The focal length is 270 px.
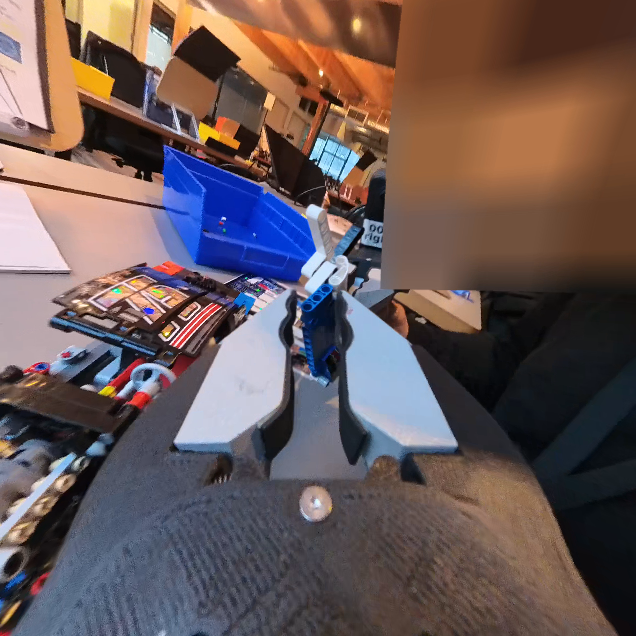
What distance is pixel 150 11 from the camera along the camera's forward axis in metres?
4.78

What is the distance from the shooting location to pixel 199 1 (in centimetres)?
467.9

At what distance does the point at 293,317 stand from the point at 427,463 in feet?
0.26

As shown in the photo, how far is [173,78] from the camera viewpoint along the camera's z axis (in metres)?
1.45

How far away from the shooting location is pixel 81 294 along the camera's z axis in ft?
0.46

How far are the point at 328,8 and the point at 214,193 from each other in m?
5.20

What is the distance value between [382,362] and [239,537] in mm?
59

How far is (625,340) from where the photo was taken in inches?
8.38

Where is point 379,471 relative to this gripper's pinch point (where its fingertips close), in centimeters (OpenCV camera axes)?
(1.4, 4.8, -9.4)

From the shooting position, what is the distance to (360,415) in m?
0.07

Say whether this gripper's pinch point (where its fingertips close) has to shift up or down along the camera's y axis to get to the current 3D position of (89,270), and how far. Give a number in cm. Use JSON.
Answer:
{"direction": "up", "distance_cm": 3.2}

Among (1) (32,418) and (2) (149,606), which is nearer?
(2) (149,606)

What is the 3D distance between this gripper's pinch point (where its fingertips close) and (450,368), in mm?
284

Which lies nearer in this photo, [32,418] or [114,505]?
[114,505]

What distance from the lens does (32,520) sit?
0.296 ft

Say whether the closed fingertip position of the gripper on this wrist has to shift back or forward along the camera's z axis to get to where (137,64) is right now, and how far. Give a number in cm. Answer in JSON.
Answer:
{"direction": "forward", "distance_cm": 179.1}

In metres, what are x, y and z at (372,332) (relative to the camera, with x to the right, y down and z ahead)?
(0.020, 0.005, 0.100)

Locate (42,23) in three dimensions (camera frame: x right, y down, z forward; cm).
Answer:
(-34.3, -36.8, 33.3)

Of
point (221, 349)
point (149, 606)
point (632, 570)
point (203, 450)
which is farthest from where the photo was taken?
point (632, 570)

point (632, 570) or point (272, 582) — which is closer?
point (272, 582)

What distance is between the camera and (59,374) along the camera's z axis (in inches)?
6.20

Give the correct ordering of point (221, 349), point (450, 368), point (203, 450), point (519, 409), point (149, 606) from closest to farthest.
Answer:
point (149, 606)
point (203, 450)
point (221, 349)
point (519, 409)
point (450, 368)

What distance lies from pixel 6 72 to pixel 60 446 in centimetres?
46.7

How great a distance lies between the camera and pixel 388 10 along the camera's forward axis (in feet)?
11.09

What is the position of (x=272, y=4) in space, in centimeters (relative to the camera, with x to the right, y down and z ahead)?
(-71.0, -488.9, 415.7)

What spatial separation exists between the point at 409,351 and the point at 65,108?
54.4cm

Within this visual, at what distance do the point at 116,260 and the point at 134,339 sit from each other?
0.23 meters
